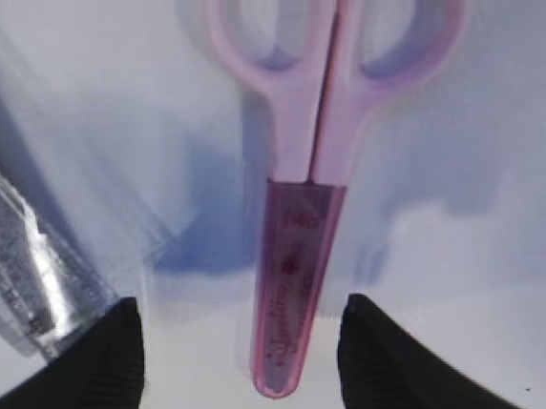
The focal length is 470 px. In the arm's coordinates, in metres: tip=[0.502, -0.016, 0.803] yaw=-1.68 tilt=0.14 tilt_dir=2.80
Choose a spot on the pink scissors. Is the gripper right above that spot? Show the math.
Pink scissors: pixel (322, 99)
Going straight down, the gripper lands at: (240, 287)
Error right in the image ≈ 0.018 m
Error up in the image ≈ 0.052 m
Image right, in the arm's axes = (cos(yaw), sin(yaw)) = (cos(-1.68), sin(-1.68)) = (-0.109, -0.994)
Image up, in the arm's axes = (-sin(yaw), cos(yaw)) = (0.994, -0.109)
Move = error right · image right + error up · image up = 0.018 · (-0.109, -0.994) + 0.052 · (0.994, -0.109) = (0.050, -0.024) m
Target = tip + move = (0.502, -0.016) + (0.050, -0.024) = (0.552, -0.040) m
Distance to move = √(0.050² + (-0.024)²) = 0.055 m
Lined up (within 0.02 m)? 0.055 ≥ 0.02, so no
